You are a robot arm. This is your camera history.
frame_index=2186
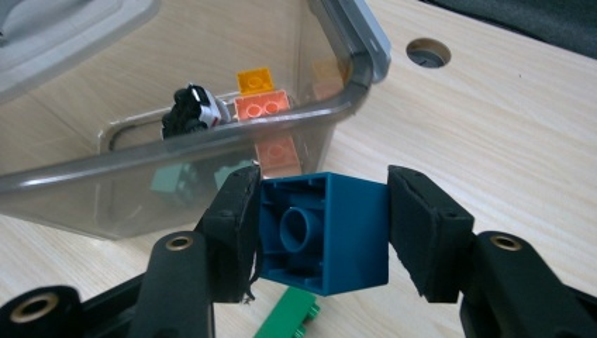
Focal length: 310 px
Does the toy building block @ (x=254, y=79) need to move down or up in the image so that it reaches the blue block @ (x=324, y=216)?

down

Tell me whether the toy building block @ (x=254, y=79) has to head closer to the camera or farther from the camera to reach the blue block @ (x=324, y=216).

closer

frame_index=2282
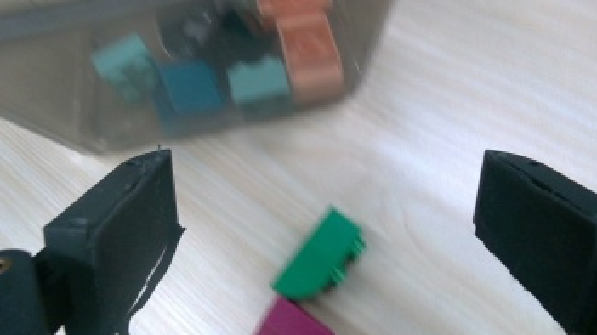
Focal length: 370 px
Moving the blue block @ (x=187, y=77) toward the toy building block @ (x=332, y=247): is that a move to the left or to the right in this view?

right

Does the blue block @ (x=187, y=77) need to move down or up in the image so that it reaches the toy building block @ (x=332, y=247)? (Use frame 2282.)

down

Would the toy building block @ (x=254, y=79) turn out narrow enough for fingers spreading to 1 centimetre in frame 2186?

nope

